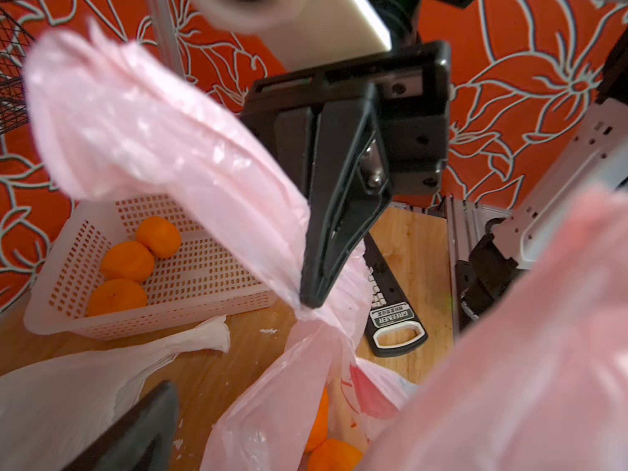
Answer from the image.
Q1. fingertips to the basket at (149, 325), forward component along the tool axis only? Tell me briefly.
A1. Around 10.0 inches to go.

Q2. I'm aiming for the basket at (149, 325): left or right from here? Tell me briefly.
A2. I'd say left.

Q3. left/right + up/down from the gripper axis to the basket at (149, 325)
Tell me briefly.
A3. You'd move 9.5 inches left and 8.5 inches down.

